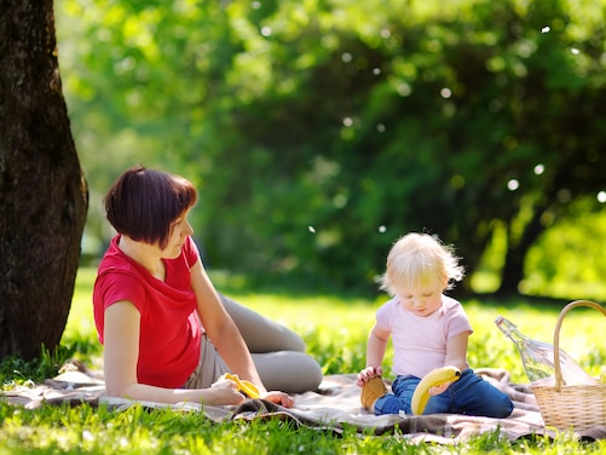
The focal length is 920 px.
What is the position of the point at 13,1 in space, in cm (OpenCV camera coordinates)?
(-150, -117, 481)

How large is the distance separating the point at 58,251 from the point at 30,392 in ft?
3.11

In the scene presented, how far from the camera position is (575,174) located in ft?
46.1

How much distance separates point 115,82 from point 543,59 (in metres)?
8.47

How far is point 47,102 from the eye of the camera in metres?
4.98

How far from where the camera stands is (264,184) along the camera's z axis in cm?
1468

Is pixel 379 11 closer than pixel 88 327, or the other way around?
pixel 88 327

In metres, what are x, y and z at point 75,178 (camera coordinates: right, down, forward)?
(-1.26, -0.27, 5.12)

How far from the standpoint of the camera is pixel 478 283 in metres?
23.2

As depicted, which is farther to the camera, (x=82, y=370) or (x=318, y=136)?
(x=318, y=136)

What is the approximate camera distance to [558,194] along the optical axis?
14531 millimetres

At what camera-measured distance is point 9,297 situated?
15.9 feet

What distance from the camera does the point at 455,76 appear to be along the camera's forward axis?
13.5 meters

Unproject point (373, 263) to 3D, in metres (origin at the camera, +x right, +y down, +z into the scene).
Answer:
(1.03, 0.53, 13.47)

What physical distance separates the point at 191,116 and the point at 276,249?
2.71 m

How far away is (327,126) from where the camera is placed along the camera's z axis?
571 inches

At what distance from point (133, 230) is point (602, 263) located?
65.5 ft

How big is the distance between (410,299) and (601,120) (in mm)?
9777

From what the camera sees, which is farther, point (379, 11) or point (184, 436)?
point (379, 11)

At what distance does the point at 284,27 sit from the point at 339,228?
3091mm

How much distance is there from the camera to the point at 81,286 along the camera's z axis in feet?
55.9

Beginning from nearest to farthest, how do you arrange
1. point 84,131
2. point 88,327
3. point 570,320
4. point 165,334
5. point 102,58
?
point 165,334, point 88,327, point 570,320, point 102,58, point 84,131

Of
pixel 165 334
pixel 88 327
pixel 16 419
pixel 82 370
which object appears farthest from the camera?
pixel 88 327
